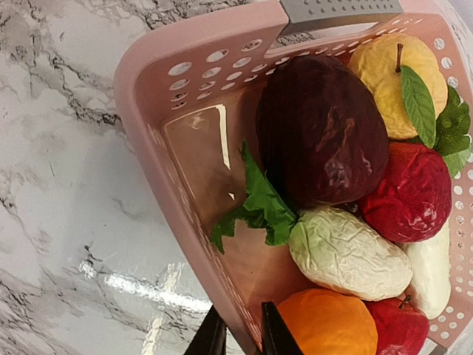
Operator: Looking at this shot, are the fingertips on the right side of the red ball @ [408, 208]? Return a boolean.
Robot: False
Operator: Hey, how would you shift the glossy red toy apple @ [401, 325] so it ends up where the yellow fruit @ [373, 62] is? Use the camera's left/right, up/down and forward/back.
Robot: Left by 0.032 metres / up by 0.165 metres / back by 0.006 metres
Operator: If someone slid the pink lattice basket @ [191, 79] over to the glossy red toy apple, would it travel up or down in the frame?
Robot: Down
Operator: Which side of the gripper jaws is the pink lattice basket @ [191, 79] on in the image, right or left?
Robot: Left
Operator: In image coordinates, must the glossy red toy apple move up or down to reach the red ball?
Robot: Up
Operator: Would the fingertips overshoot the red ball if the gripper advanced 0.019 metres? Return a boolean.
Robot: False
